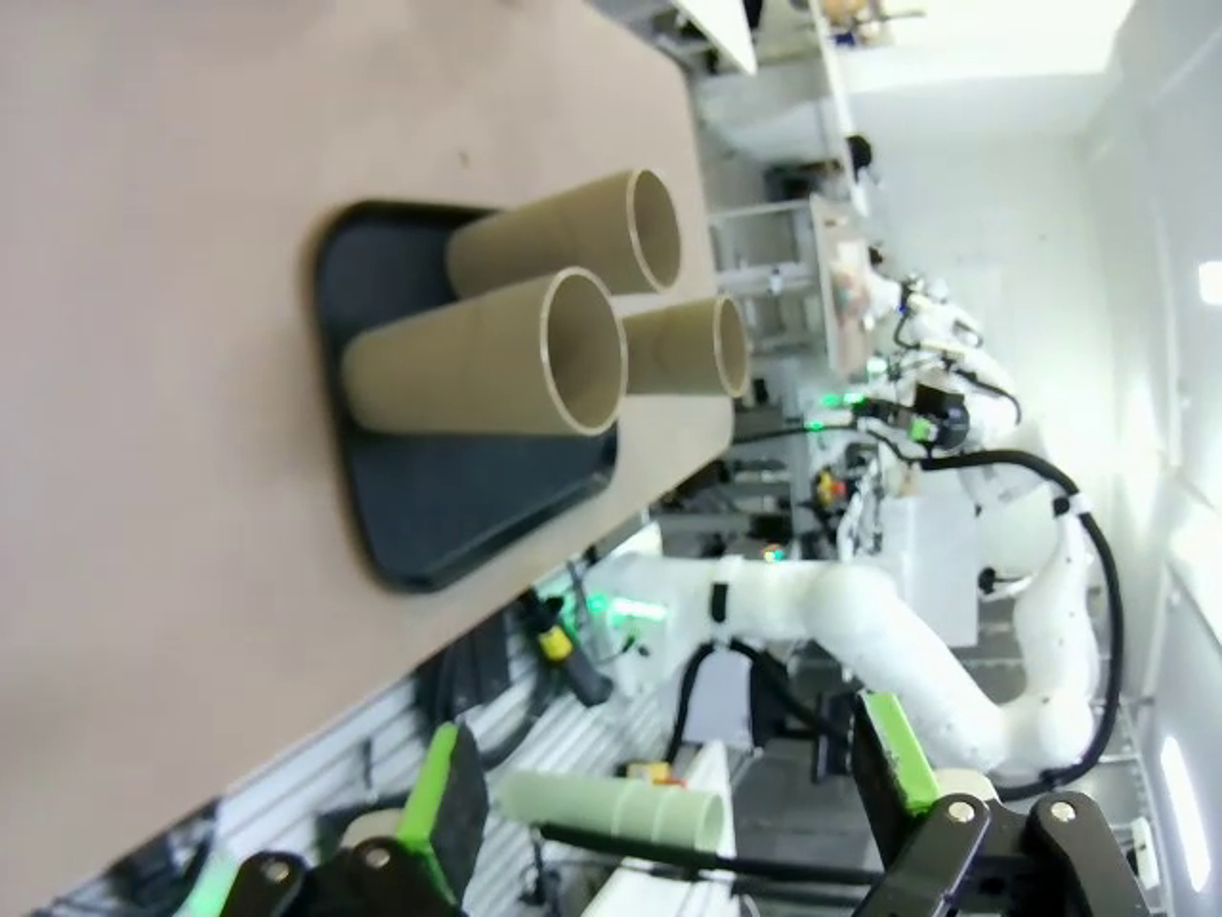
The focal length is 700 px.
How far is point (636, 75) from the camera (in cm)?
80.5
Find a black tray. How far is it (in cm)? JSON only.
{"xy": [440, 501], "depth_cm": 48.4}
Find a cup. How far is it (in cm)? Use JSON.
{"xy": [524, 358], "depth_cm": 32.1}
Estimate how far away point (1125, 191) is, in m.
3.195
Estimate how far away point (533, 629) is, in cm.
79.9
